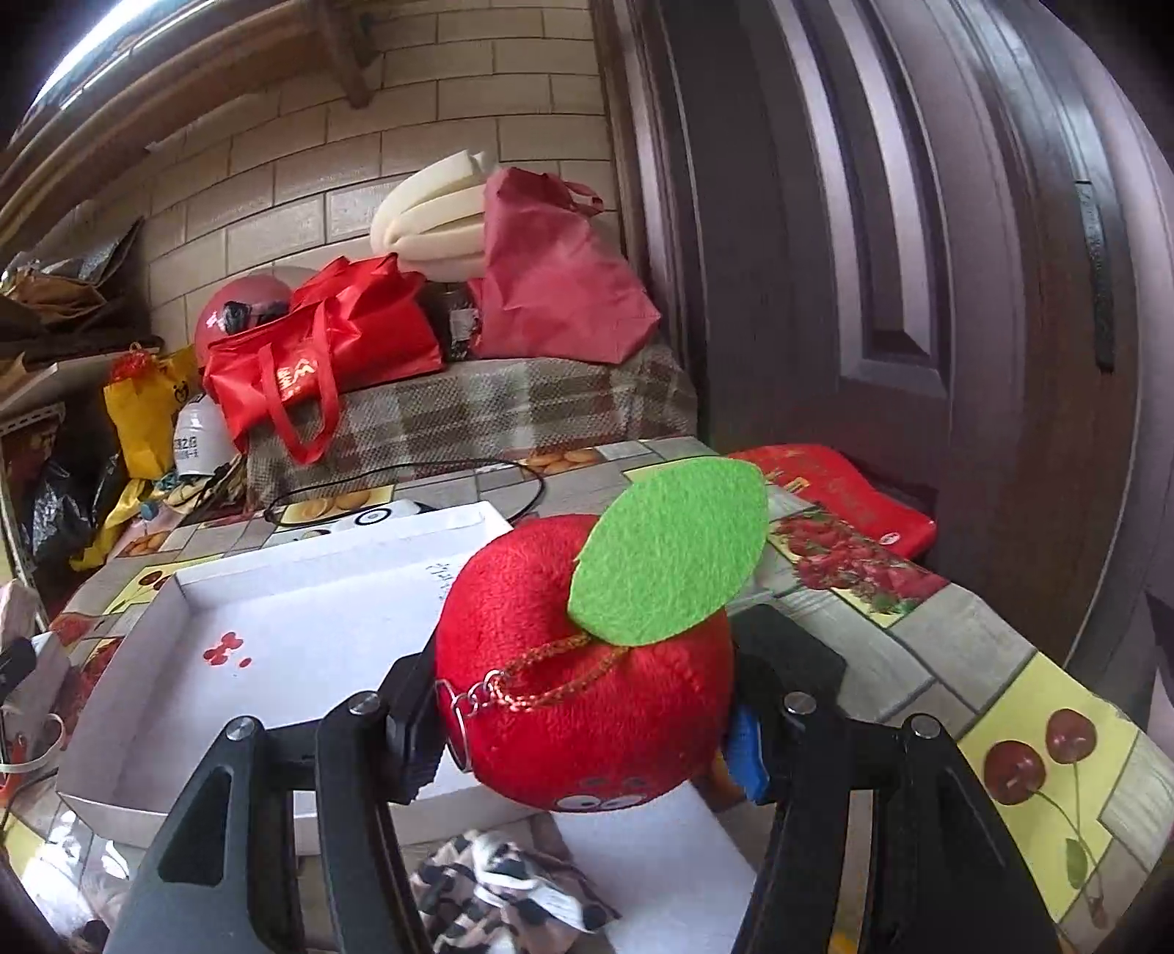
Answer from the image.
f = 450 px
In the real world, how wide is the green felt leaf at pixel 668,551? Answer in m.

I'd put it at 0.027 metres.

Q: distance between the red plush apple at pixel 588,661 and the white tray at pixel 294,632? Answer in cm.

The distance is about 28.3 centimetres.

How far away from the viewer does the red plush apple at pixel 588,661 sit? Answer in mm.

Roughly 75 millimetres from the viewpoint.

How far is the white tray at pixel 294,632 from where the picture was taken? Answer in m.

Close to 0.261 metres.

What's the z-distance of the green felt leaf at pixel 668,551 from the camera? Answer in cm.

Around 7.5 centimetres.

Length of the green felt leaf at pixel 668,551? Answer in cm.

I make the green felt leaf at pixel 668,551 about 3.9 centimetres.

